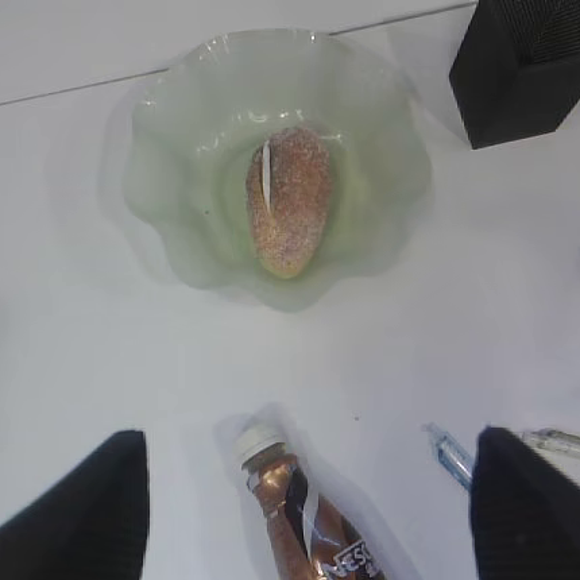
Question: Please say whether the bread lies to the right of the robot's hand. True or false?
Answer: false

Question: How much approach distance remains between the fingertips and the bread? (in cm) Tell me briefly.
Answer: Approx. 34.7 cm.

